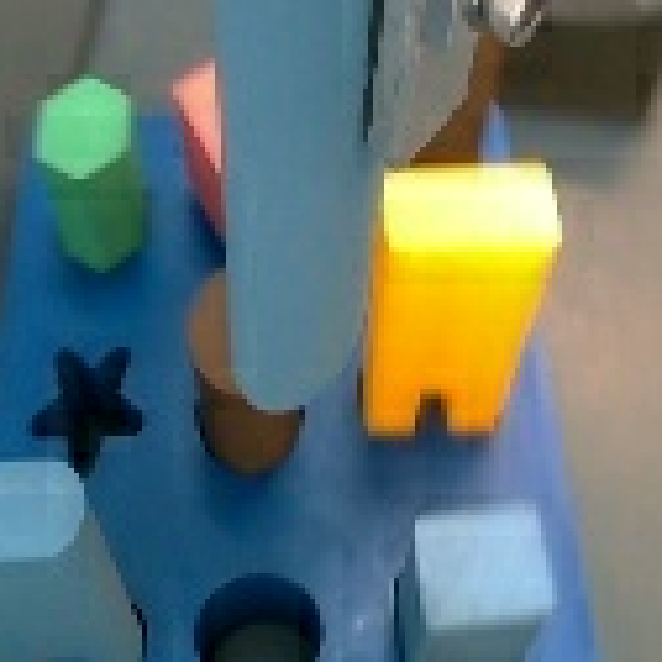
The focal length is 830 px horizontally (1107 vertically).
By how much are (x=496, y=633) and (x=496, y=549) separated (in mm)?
19

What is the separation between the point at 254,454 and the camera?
0.314 metres

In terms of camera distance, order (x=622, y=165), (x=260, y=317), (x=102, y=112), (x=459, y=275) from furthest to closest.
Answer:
(x=622, y=165) → (x=102, y=112) → (x=459, y=275) → (x=260, y=317)

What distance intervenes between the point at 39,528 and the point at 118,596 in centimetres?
5.6

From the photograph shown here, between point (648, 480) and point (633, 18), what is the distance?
0.557ft

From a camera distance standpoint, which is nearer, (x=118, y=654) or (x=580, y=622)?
(x=118, y=654)

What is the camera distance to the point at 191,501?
1.052 ft

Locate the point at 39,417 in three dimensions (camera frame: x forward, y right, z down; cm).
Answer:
(33.1, -11.8, 2.6)

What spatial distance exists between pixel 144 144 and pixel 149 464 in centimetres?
12.3

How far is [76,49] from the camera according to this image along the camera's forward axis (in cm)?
46.0

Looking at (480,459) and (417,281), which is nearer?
(417,281)

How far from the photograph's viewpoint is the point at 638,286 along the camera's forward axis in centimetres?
42.3

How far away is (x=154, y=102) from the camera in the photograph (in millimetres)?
458

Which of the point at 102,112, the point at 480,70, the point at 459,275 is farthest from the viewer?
the point at 102,112

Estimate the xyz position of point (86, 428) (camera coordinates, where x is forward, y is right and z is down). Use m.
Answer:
(0.330, -0.098, 0.029)

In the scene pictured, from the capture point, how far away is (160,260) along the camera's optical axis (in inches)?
14.21

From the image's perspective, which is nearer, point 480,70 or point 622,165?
point 480,70

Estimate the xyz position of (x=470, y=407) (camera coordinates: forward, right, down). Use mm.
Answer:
(323, 53, 21)

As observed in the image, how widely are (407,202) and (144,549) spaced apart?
0.470 ft

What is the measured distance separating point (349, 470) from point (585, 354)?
0.472 feet

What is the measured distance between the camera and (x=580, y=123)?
0.462m

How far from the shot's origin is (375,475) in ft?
1.076

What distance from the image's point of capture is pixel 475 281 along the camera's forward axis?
0.260 m
